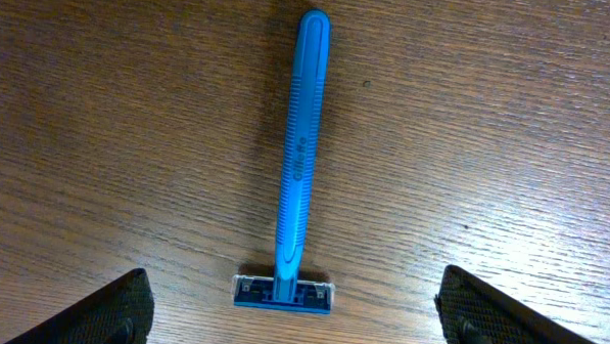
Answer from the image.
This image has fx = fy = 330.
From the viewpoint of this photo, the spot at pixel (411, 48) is 11.1 cm away.
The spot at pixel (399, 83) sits 11.5 cm from the camera.
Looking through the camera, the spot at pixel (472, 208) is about 13.3 cm away.
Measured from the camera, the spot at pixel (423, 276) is 14.5 cm away.
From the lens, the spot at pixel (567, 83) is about 11.5 cm away.
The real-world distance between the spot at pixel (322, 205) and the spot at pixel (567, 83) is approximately 9.6 cm.
